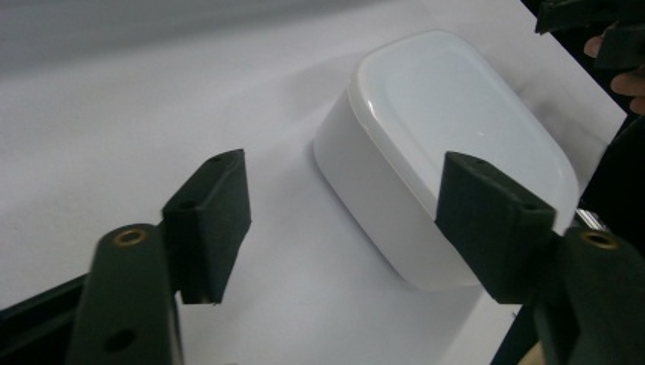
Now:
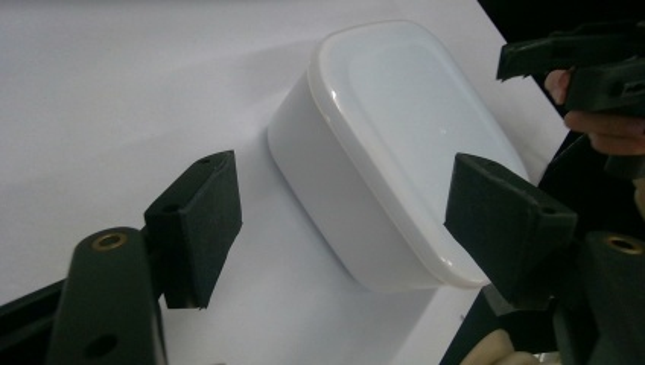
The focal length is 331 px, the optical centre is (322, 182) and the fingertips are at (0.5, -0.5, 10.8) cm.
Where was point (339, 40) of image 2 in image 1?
[377, 57]
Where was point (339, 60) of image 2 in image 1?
[377, 74]
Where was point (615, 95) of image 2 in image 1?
out of view
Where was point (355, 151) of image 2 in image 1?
[394, 157]
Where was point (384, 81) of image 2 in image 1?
[418, 89]
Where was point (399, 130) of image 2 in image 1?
[435, 135]
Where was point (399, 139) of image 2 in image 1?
[435, 143]
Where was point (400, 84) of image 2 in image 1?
[435, 91]
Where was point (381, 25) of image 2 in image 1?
[414, 36]
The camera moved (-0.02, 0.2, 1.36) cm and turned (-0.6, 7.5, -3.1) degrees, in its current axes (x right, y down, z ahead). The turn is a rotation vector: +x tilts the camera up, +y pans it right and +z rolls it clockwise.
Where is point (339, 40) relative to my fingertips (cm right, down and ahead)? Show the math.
In image 1: (377, 57)
Lens distortion: small
Without the rotation = (377, 57) rotated by (0.6, -7.5, 3.1) degrees = (340, 57)
Parallax in y = 57 - 40 = 17 px
Pixels from centre = 57 - 182 = -125 px
Depth = (focal length * move down - pixels from centre * move ahead) / parallax = (331 * 0.2 - (-125) * 1.36) / 17 = (66.2 - (-170)) / 17 = 236.2 / 17 = 13.9 cm
Right of the camera = (x - centre x) * depth / focal length = (339 - 322) * 13.9 / 331 = 0.7 cm
Down from the camera = (y - centre y) * depth / focal length = (40 - 182) * 13.9 / 331 = -6.0 cm
Offset = (right, down, depth) - fingertips = (0.7, -6.0, 13.9) - (0.5, -0.5, 10.8) = (0.2, -5.5, 3.1) cm
Would closing now pinch that exact spot? no
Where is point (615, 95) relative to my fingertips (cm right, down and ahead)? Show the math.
In image 1: out of view, so can't triangulate
Estimated depth ~ 18.2 cm
Right of the camera ~ 16.3 cm
Down from the camera ~ -4.9 cm
Offset = (right, down, depth) - fingertips = (16.3, -4.9, 18.2) - (0.5, -0.5, 10.8) = (15.8, -4.4, 7.4) cm
Would closing now pinch that exact spot? no
